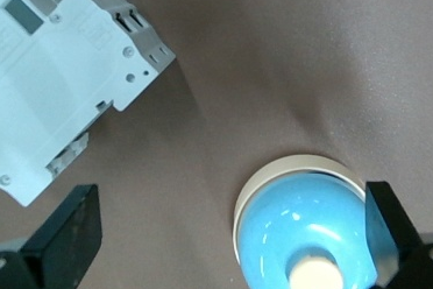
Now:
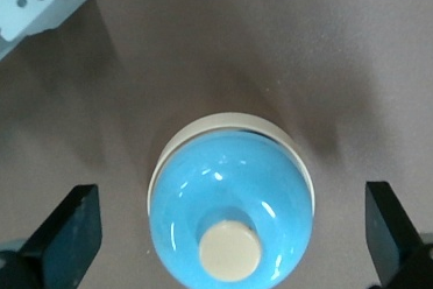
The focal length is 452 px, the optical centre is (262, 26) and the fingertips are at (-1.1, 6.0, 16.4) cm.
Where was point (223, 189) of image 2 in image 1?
[302, 227]
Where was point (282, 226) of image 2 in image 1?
[356, 256]
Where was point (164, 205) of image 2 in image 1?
[252, 245]
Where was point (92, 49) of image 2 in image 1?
[176, 102]
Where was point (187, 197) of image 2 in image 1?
[273, 237]
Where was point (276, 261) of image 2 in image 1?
out of view
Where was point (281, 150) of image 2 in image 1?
[347, 187]
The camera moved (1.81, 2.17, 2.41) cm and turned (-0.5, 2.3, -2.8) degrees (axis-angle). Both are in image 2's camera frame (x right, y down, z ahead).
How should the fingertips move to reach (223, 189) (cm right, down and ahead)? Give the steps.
Same point in image 1: (302, 227)
Lens distortion: small
Without the rotation = (302, 227) rotated by (0.5, -2.3, 2.8) degrees = (274, 223)
Shift in x = 274 - 223 = 51 px
Pixels from centre = 274 - 262 = 12 px
Depth = (focal length · move right - pixels from centre · move ahead) / shift = (452 · 1.81 - 12 · 2.41) / 51 = (818.12 - 28.92) / 51 = 789.2 / 51 = 15.5 cm
Right of the camera = (x - centre x) · depth / focal length = (223 - 262) · 15.5 / 452 = -1.3 cm
Down from the camera = (y - centre y) · depth / focal length = (189 - 26) · 15.5 / 452 = 5.6 cm
Offset = (right, down, depth) - fingertips = (-1.3, 5.6, 15.5) - (-1.1, 6.0, 16.4) = (-0.2, -0.4, -0.9) cm
Between the fingers? yes
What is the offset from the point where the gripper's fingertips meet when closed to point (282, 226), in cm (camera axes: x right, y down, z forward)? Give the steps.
Same point in image 1: (356, 256)
Lens distortion: small
Without the rotation = (356, 256) rotated by (0.5, -2.3, 2.8) degrees = (326, 253)
Shift in x = 326 - 282 = 44 px
Pixels from centre = 326 - 262 = 64 px
Depth = (focal length · move right - pixels from centre · move ahead) / shift = (452 · 1.81 - 64 · 2.41) / 44 = (818.12 - 154.24) / 44 = 663.88 / 44 = 15.1 cm
Right of the camera = (x - centre x) · depth / focal length = (282 - 262) · 15.1 / 452 = 0.7 cm
Down from the camera = (y - centre y) · depth / focal length = (226 - 26) · 15.1 / 452 = 6.7 cm
Offset = (right, down, depth) - fingertips = (0.7, 6.7, 15.1) - (-1.1, 6.0, 16.4) = (1.8, 0.7, -1.3) cm
Between the fingers? yes
